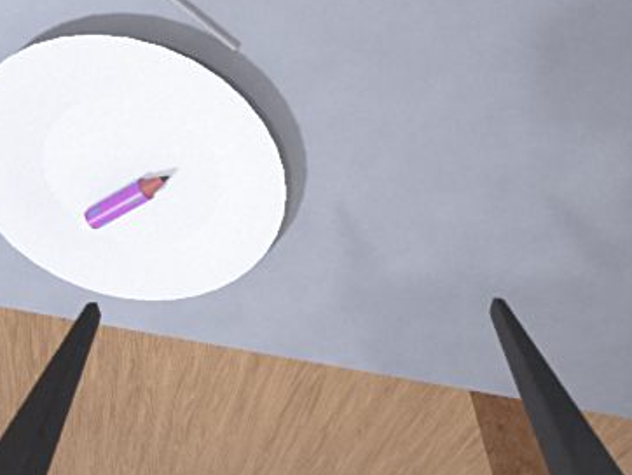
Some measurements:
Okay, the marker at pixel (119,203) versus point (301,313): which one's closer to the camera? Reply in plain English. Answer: Comparing the marker at pixel (119,203) with point (301,313), the nearer to the camera is the marker at pixel (119,203).
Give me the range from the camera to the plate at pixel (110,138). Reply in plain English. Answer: Measured from the camera, the plate at pixel (110,138) is 397 millimeters away.
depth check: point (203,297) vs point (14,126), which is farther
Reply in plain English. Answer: Looking at point (203,297) and point (14,126), the one further back is point (203,297).
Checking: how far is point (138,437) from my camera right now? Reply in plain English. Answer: The depth of point (138,437) is 2458 millimeters.
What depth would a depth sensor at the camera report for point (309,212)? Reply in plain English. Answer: Measured from the camera, point (309,212) is 451 millimeters away.
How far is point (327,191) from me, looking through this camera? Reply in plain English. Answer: The depth at point (327,191) is 438 millimeters.
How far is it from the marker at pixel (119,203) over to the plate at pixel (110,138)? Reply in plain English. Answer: From the marker at pixel (119,203) to the plate at pixel (110,138) it is 51 millimeters.
